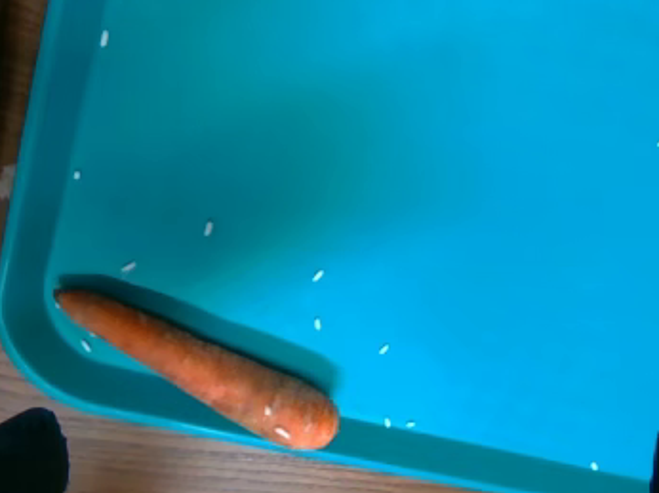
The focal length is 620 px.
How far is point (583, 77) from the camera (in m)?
0.250
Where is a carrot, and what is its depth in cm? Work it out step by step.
Location: (259, 396)
Edge pixels: (55, 295), (334, 435)
Apparent span = √((334 - 55)² + (435 - 295)²) = 312 px
Physical span ≈ 12.9 cm
Distance from the camera = focal length · physical span / apparent span = 620 · 12.9 / 312 = 25.6 cm
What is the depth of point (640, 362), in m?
0.308
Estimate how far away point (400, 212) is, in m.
0.260
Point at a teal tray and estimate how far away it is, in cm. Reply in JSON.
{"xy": [570, 107], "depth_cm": 25.3}
